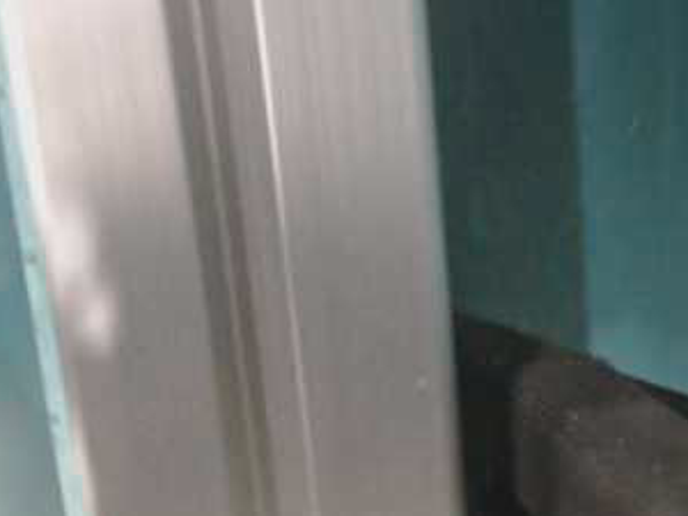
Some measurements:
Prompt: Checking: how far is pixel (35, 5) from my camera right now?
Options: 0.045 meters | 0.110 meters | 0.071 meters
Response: 0.110 meters

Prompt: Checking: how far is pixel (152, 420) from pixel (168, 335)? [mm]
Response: 7 millimeters

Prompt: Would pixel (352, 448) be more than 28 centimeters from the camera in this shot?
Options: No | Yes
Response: No

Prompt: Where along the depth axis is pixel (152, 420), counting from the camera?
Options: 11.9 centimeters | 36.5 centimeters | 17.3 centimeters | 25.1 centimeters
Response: 11.9 centimeters

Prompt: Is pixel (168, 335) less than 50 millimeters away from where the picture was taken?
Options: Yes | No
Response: No

